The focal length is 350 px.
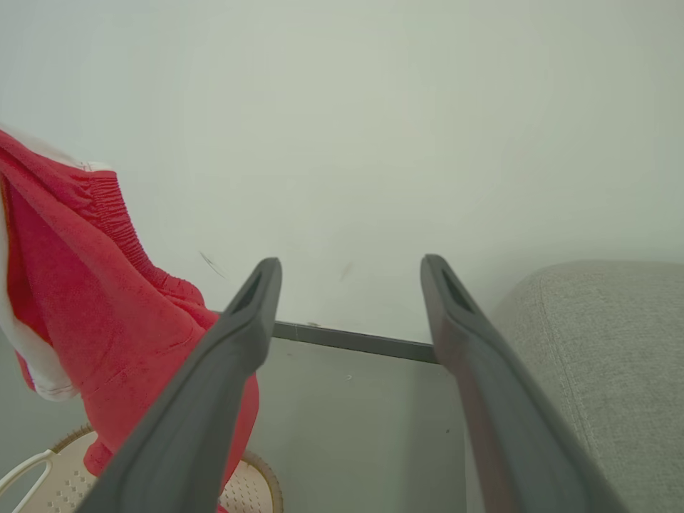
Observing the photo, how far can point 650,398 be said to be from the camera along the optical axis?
0.688 feet

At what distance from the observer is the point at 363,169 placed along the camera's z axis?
46.4 cm

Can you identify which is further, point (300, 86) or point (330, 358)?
point (330, 358)

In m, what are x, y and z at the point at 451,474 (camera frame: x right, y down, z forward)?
(0.155, 0.307, 0.501)

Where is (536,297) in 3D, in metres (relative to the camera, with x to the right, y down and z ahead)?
(0.175, 0.037, 0.322)

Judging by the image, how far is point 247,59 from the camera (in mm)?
418

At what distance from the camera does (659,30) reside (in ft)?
1.02

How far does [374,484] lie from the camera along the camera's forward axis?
493 millimetres

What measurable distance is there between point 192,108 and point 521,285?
1.512ft

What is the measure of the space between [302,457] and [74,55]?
0.66 m

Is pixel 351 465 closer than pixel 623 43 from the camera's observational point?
No

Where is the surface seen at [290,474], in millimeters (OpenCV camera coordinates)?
(-73, 314, 508)

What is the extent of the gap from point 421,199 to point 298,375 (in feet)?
1.27

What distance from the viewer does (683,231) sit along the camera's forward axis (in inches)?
16.10

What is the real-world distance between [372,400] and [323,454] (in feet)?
0.39

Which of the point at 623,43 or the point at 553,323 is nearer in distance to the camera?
the point at 553,323

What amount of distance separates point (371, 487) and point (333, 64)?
0.55 meters

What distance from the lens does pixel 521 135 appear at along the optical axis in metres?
0.39

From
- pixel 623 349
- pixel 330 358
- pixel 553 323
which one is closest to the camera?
pixel 623 349

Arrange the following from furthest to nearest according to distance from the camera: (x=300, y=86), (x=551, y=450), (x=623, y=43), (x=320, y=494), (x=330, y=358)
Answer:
1. (x=330, y=358)
2. (x=320, y=494)
3. (x=300, y=86)
4. (x=623, y=43)
5. (x=551, y=450)

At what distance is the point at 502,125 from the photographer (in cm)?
39.3

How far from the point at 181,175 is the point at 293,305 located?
290mm

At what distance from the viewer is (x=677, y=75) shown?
0.33 m
